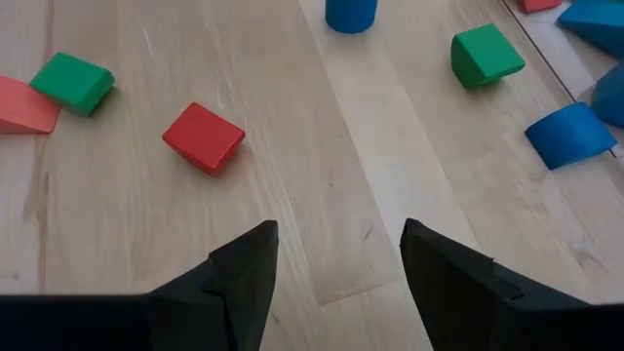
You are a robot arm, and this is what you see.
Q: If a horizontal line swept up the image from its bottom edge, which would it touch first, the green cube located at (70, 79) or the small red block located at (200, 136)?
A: the small red block
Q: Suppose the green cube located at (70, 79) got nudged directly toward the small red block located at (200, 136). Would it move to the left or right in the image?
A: right
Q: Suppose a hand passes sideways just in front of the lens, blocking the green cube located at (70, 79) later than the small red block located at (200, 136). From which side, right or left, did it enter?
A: right
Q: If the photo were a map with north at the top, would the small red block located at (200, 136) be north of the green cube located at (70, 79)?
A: no
